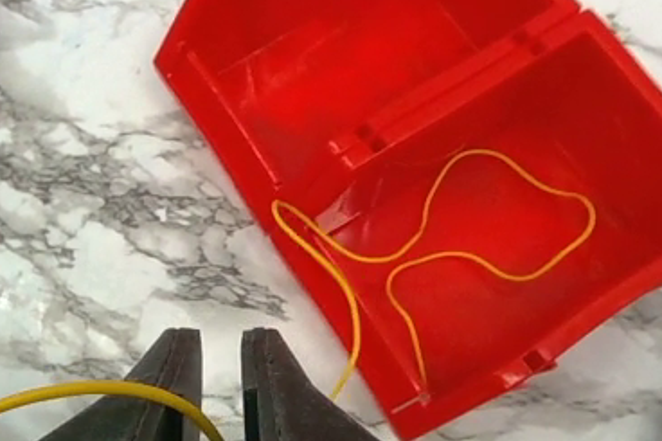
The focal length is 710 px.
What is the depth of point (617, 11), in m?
0.42
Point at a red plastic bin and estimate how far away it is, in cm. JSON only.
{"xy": [387, 35], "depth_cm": 41.7}
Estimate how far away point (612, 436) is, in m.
0.35
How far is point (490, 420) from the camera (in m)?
0.35
